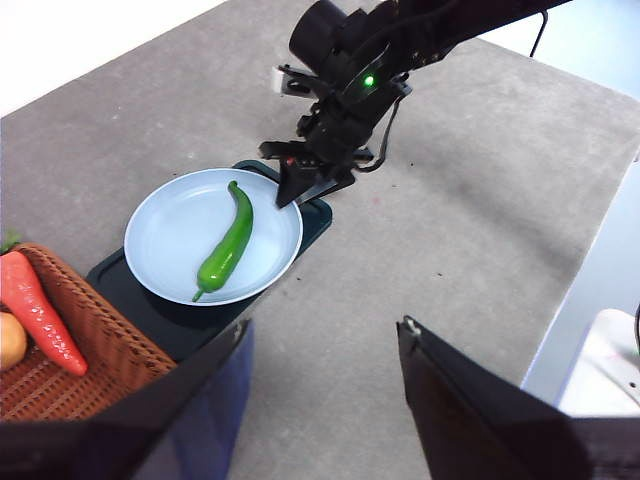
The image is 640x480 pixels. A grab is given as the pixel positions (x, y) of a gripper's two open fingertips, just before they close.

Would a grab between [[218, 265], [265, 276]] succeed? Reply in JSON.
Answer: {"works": false, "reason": "finger_hits_object"}

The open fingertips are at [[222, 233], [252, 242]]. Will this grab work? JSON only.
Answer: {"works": true}

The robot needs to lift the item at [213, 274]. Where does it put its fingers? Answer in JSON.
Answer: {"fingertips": [[214, 238], [252, 249]]}

